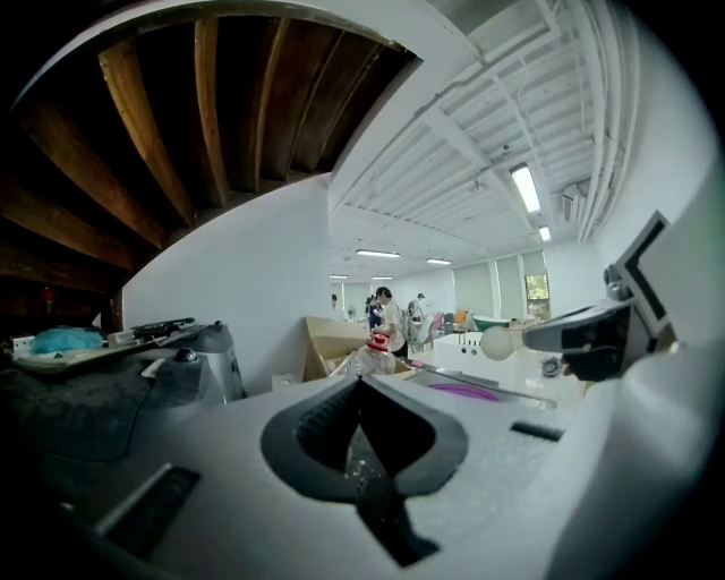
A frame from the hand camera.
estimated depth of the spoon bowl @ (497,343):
18cm
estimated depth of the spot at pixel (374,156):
120cm
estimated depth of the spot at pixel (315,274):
146cm
